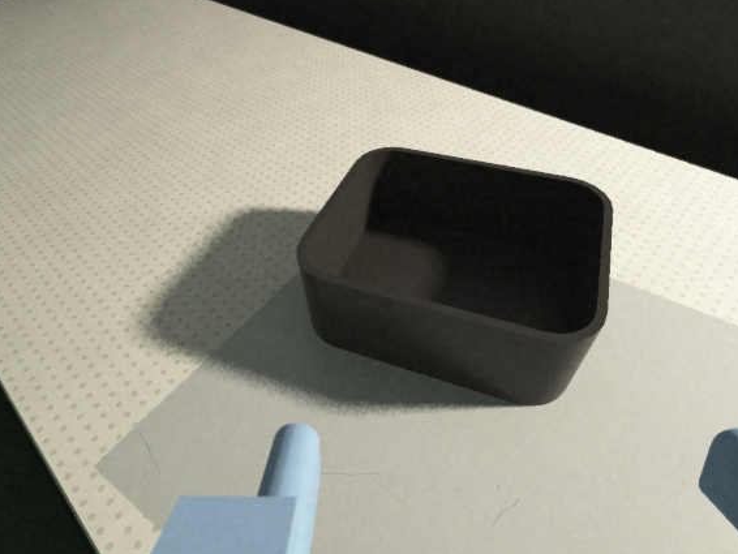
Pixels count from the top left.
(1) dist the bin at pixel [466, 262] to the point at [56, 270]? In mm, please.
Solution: 395 mm
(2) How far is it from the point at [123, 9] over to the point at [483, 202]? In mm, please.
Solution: 981 mm
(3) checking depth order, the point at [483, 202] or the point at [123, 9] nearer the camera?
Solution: the point at [483, 202]
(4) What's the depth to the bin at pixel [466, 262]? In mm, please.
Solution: 420 mm
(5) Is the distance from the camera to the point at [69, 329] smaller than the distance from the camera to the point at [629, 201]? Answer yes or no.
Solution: yes
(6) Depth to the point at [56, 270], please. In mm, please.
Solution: 437 mm
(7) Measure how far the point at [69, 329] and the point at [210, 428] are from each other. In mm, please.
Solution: 172 mm
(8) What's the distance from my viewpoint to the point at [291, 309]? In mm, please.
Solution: 393 mm
